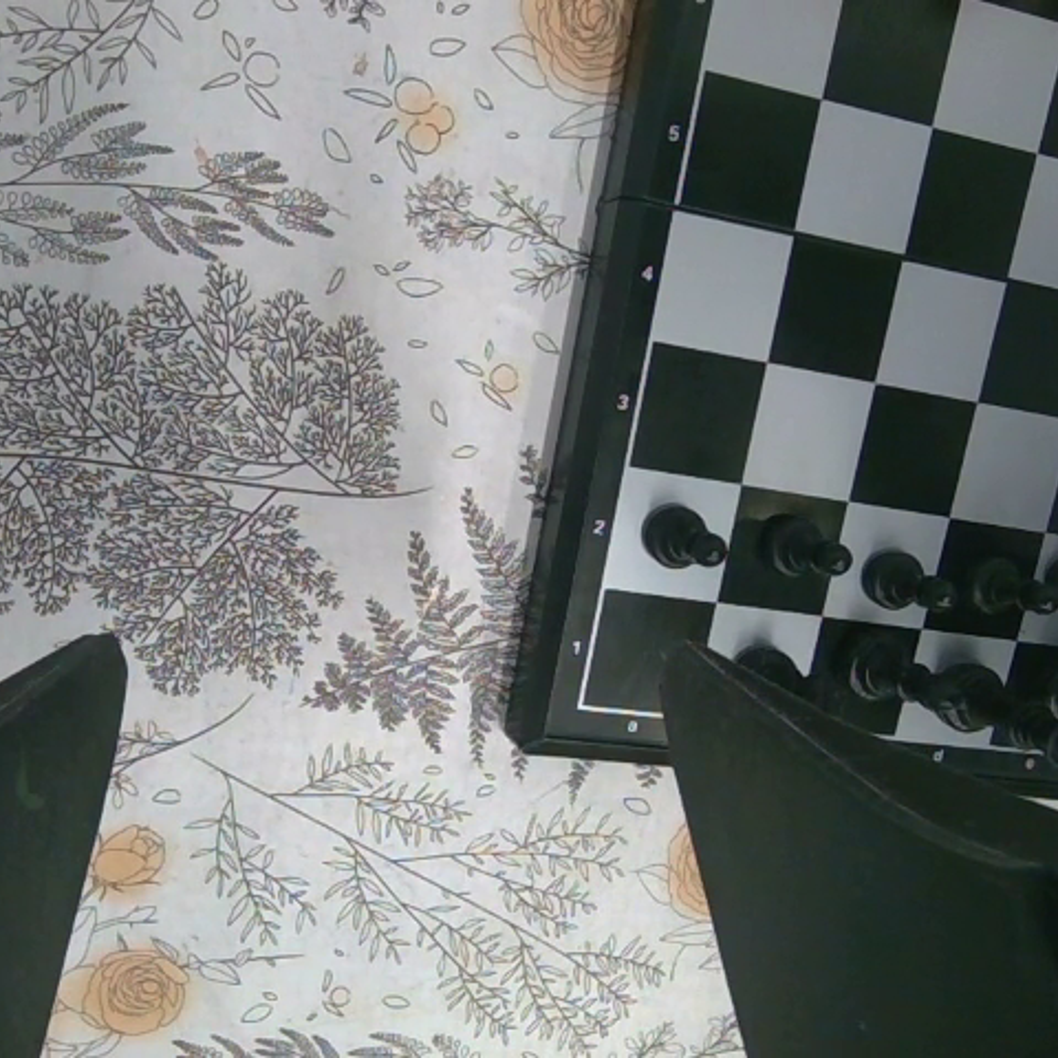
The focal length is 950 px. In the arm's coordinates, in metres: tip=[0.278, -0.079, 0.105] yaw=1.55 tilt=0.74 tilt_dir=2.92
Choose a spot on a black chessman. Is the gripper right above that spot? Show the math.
Black chessman: at (682, 545)
Where the gripper would land: (330, 555)
Error right in the image ≈ 0.086 m
Error up in the image ≈ 0.004 m
Image right, in the arm's axes = (cos(yaw), sin(yaw)) = (cos(1.55), sin(1.55)) = (0.021, 1.000)
Image up, in the arm's axes = (-sin(yaw), cos(yaw)) = (-1.000, 0.021)
Move = error right * image right + error up * image up = 0.086 * (0.021, 1.000) + 0.004 * (-1.000, 0.021) = (-0.002, 0.086) m
Goal = tip + move = (0.278, -0.079) + (-0.002, 0.086) = (0.276, 0.007) m
Length of the move = sqrt((-0.002)^2 + 0.086^2) = 0.086 m
Lined up (within 0.02 m)? 0.086 >= 0.02, so no
